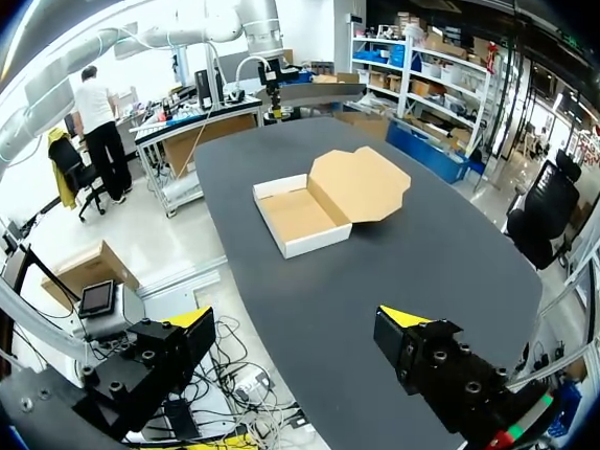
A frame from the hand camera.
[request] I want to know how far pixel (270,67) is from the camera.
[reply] 50.3 cm
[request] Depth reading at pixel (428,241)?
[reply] 43.6 cm
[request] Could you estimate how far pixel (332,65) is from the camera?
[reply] 297.8 cm
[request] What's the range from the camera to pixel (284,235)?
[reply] 44.6 cm
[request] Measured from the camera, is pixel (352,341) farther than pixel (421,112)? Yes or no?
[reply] no
